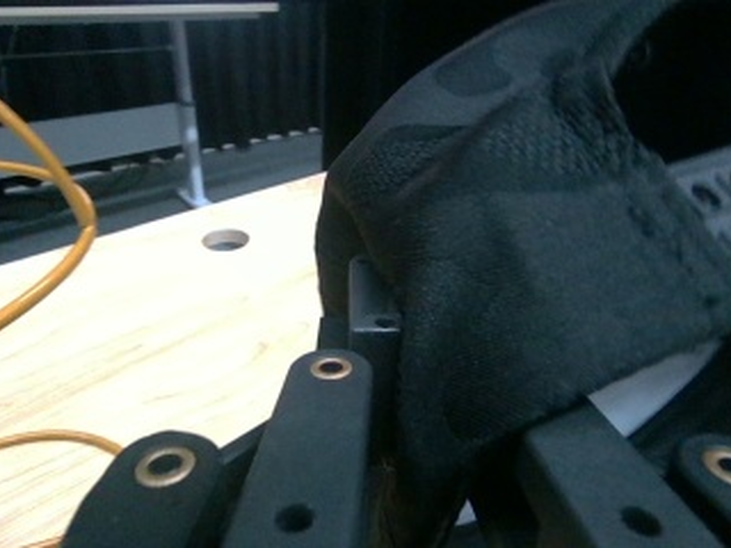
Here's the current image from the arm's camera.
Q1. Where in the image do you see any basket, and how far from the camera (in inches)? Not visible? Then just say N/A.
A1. N/A

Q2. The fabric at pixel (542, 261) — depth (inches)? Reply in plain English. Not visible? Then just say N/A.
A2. Estimated at 2.9 in.

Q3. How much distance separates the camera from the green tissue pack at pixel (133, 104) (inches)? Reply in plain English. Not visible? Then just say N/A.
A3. N/A

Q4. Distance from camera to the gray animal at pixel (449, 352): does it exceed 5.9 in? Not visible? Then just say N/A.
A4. N/A

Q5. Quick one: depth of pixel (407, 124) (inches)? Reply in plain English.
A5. 3.5 in or so.

